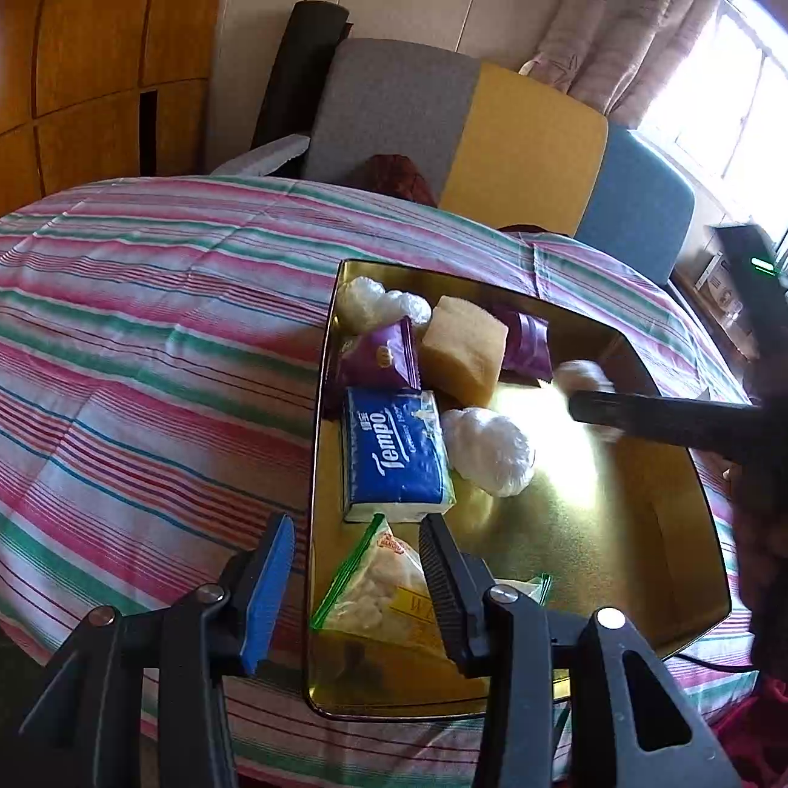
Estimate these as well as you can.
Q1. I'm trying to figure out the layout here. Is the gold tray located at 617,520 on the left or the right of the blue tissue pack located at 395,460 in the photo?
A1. right

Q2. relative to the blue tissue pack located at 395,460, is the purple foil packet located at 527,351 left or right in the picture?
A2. right

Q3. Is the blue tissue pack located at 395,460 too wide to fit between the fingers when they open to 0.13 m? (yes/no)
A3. no

